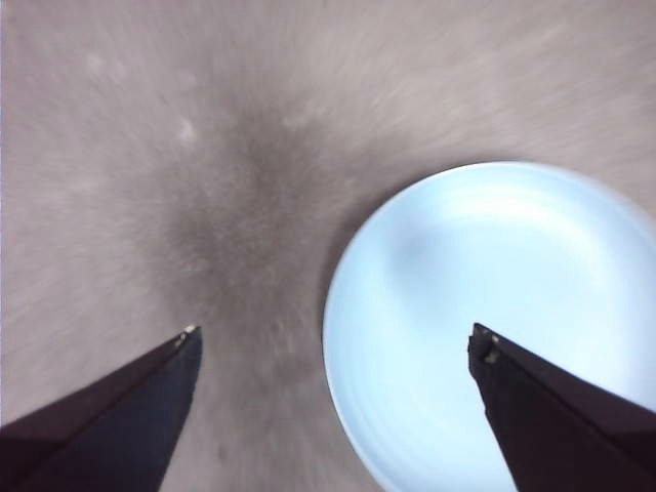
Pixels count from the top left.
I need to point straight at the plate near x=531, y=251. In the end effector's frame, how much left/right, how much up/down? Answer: Move 116 millimeters right and 28 millimeters down.
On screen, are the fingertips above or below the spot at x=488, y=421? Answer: In the 2D image, the fingertips are above the spot at x=488, y=421.
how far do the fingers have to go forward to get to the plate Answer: Something like 144 millimeters.
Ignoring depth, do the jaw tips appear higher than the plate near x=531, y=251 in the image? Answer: No.
